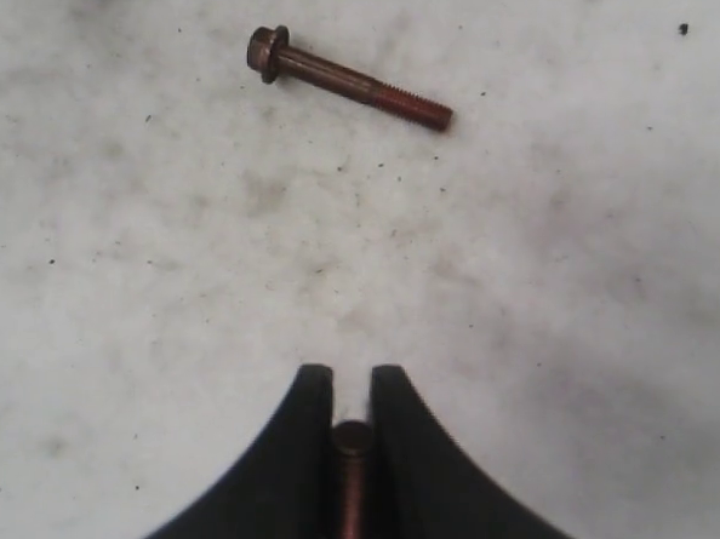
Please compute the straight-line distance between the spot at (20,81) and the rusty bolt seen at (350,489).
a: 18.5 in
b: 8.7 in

b: 8.7 in

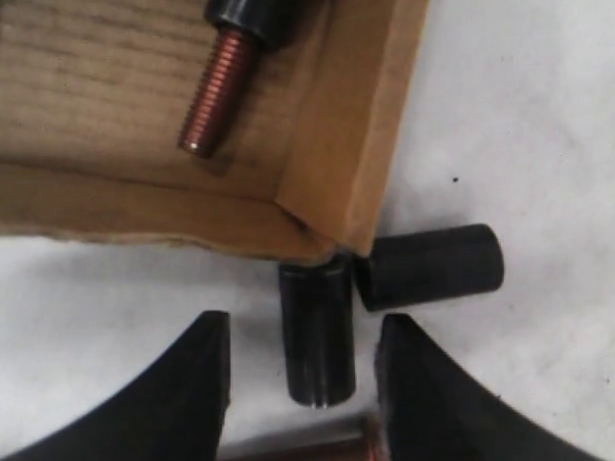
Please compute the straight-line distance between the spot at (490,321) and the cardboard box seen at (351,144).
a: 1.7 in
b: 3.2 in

b: 3.2 in

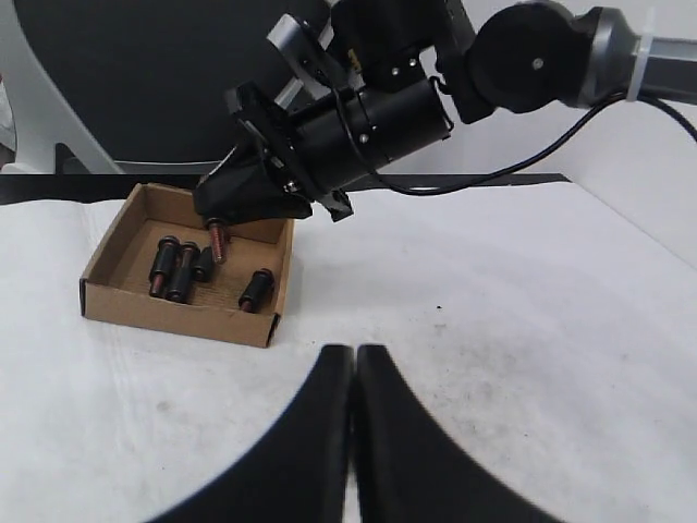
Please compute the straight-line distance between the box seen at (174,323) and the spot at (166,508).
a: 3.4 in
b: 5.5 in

b: 5.5 in

